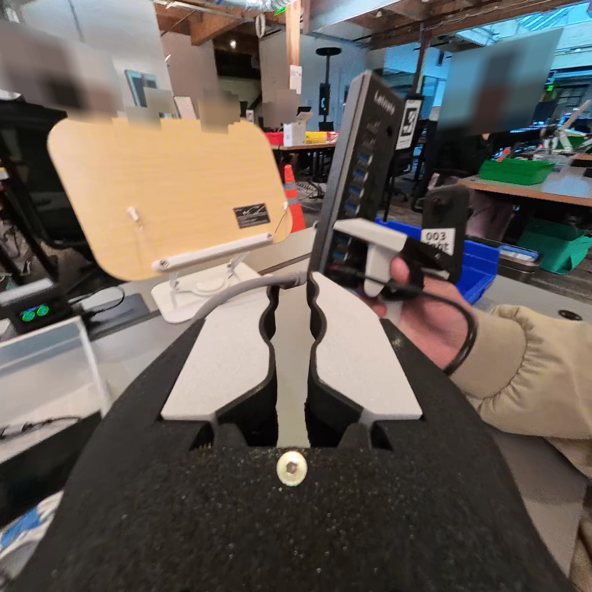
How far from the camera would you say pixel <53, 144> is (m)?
0.330 m
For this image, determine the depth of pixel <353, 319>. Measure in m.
0.094 m
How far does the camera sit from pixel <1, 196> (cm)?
153.5 cm
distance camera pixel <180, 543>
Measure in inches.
1.6 in
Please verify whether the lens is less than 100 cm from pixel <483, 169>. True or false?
false
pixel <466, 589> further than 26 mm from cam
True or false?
true
